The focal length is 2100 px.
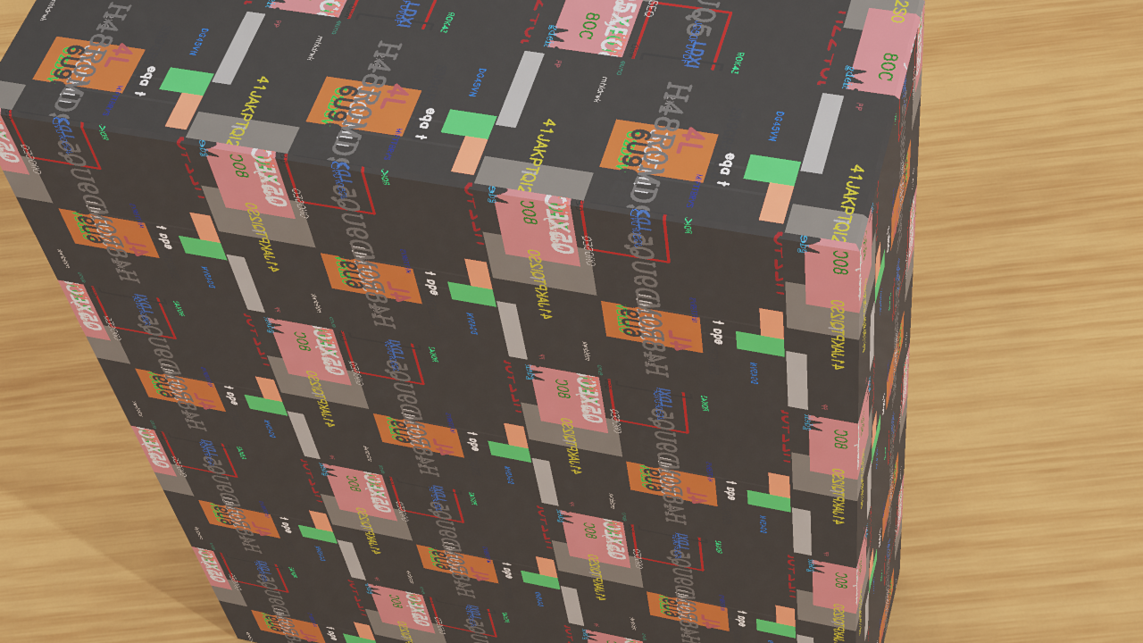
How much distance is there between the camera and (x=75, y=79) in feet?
1.212

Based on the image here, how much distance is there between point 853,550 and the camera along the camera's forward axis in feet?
1.336

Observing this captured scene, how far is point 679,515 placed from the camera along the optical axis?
41.5 cm

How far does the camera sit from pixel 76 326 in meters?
0.596

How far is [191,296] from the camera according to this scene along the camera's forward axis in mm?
400

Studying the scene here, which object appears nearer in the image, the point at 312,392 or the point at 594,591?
the point at 312,392

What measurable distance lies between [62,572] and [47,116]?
0.214 m

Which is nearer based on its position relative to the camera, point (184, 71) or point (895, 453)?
point (184, 71)

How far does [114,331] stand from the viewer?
1.376ft

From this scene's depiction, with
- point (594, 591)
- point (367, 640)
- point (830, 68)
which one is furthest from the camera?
point (367, 640)

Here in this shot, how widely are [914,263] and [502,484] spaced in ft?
0.635

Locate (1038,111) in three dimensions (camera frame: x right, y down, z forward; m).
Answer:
(0.134, -0.061, 0.605)

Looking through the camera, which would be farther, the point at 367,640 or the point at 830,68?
the point at 367,640

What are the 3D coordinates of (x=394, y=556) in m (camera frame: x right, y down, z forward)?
(-0.039, 0.052, 0.467)

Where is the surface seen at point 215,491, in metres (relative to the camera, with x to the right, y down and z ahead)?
(-0.079, 0.038, 0.465)

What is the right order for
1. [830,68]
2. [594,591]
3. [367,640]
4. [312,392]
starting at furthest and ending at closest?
[367,640], [594,591], [312,392], [830,68]

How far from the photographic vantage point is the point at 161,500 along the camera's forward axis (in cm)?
55.8

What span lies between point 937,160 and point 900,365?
18.0 cm

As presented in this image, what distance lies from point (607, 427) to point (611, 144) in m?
0.069

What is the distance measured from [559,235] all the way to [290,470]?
12.2 centimetres

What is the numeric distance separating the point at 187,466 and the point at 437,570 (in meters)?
0.059

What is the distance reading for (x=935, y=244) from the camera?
581 mm

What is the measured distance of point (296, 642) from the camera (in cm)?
52.2
